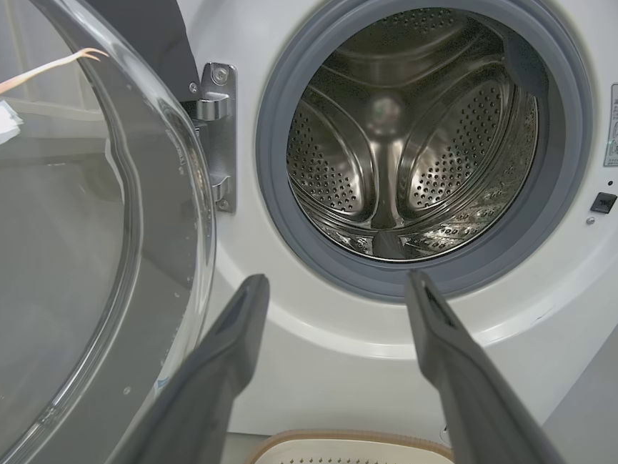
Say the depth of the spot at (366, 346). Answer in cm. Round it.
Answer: 45 cm
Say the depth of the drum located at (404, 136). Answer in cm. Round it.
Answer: 63 cm
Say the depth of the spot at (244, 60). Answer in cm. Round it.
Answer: 30 cm
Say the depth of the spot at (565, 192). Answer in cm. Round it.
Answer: 34 cm
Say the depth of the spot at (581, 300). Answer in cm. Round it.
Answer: 39 cm
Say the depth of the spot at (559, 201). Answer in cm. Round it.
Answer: 34 cm
